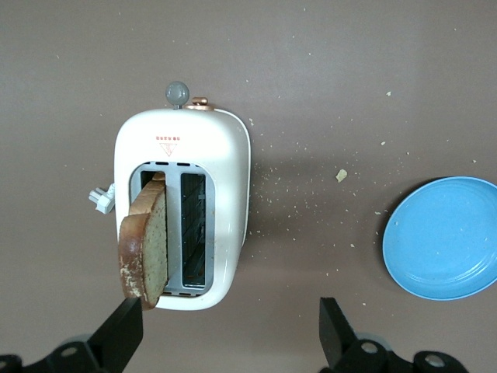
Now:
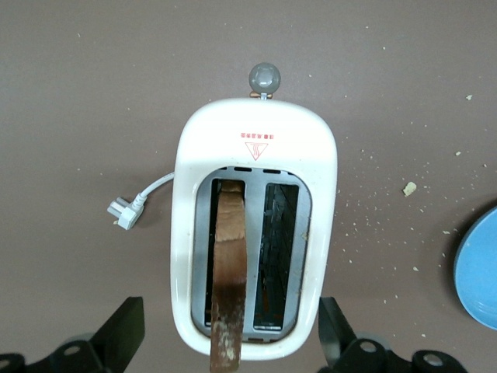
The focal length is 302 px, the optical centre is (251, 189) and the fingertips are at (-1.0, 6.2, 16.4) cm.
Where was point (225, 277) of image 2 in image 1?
[126, 238]
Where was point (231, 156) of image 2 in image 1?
[150, 154]
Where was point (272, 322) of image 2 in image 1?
[200, 282]
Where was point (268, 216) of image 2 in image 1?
[202, 199]
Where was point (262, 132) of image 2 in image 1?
[172, 135]
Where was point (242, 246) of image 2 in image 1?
[143, 218]
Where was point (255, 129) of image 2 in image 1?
[166, 133]
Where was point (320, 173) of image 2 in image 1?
[218, 165]
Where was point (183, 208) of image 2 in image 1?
[121, 194]
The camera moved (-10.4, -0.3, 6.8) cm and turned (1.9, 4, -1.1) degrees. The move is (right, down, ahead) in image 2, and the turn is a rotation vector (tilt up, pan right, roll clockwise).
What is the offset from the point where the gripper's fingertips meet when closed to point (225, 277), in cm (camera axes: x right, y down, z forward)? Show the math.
Same point in image 1: (126, 238)
Lens distortion: small
With the camera's turn undone = (126, 238) rotated by (-1.9, -4, 1.1) degrees = (99, 247)
Shift in x = 99 - 225 = -126 px
Pixels from centre = 99 - 251 = -152 px
Depth = (focal length * move right - pixels from centre * move ahead) / shift = (302 * (-10.4) - (-152) * 6.8) / (-126) = (-3140.8 - (-1033.6)) / (-126) = -2107.2 / (-126) = 16.7 cm
Right of the camera = (x - centre x) * depth / focal length = (225 - 251) * 16.7 / 302 = -1.4 cm
Down from the camera = (y - centre y) * depth / focal length = (277 - 189) * 16.7 / 302 = 4.9 cm
Offset = (right, down, depth) - fingertips = (-1.4, 4.9, 16.7) - (-1.0, 6.2, 16.4) = (-0.4, -1.3, 0.3) cm
Between the fingers? maybe
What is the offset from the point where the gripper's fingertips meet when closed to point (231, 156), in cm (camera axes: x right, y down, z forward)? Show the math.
Same point in image 1: (150, 154)
Lens distortion: small
With the camera's turn undone = (150, 154) rotated by (-1.9, -4, 1.1) degrees = (127, 161)
Shift in x = 127 - 231 = -104 px
Pixels from centre = 127 - 251 = -124 px
Depth = (focal length * move right - pixels from centre * move ahead) / shift = (302 * (-10.4) - (-124) * 6.8) / (-104) = (-3140.8 - (-843.2)) / (-104) = -2297.6 / (-104) = 22.1 cm
Right of the camera = (x - centre x) * depth / focal length = (231 - 251) * 22.1 / 302 = -1.5 cm
Down from the camera = (y - centre y) * depth / focal length = (156 - 189) * 22.1 / 302 = -2.4 cm
Offset = (right, down, depth) - fingertips = (-1.5, -2.4, 22.1) - (-1.0, 6.2, 16.4) = (-0.5, -8.6, 5.7) cm
Between the fingers? no
